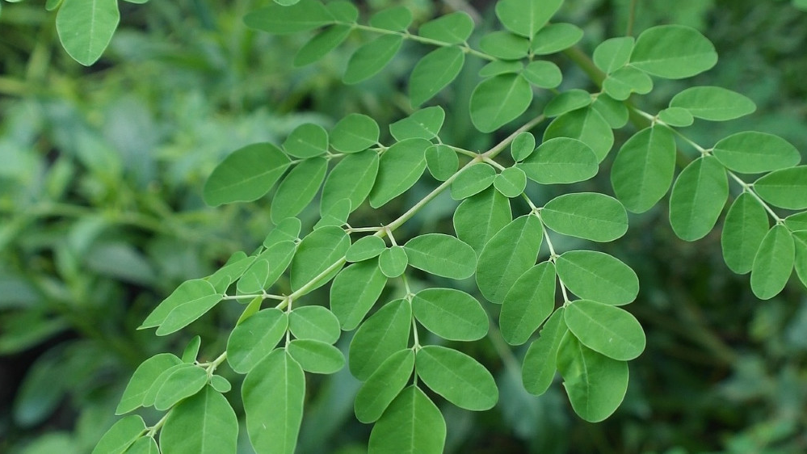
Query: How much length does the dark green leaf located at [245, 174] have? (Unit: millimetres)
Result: 20
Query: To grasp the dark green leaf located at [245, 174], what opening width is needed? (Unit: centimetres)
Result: 1.2
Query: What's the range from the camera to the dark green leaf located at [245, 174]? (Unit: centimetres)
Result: 23.1
